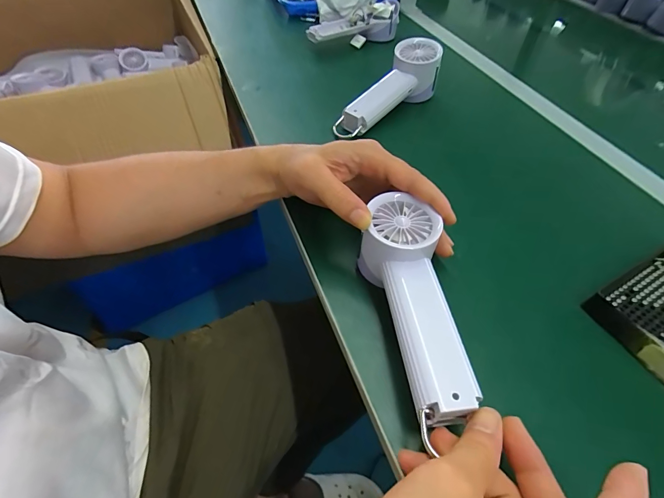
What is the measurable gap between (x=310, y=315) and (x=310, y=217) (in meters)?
0.17

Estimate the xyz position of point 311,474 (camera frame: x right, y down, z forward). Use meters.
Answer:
(-0.048, 0.524, 0.813)

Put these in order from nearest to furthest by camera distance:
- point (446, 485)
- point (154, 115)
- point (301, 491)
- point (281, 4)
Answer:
point (446, 485) < point (154, 115) < point (281, 4) < point (301, 491)

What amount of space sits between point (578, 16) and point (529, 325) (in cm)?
89.8

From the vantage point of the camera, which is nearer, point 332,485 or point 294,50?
point 294,50

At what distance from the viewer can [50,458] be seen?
251 millimetres

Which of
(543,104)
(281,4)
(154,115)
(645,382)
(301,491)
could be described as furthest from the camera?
(301,491)

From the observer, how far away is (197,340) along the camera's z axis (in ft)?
1.43

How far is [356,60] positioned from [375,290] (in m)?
0.46

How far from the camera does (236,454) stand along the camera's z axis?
37.0 cm

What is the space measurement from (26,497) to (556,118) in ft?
2.22

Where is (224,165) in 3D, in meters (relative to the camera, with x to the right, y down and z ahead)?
(-0.105, -0.081, 0.340)

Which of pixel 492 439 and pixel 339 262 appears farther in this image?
pixel 339 262

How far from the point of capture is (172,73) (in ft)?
1.85

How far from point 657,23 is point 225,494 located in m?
1.09

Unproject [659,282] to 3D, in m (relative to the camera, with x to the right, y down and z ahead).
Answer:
(0.285, 0.029, 0.305)

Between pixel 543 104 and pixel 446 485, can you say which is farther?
pixel 543 104

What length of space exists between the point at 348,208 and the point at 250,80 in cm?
40.9

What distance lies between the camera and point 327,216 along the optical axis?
360 mm

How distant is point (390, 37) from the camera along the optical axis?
62.4cm

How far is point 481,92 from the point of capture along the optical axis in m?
0.56

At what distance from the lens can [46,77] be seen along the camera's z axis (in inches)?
31.51

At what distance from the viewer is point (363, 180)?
0.31 metres
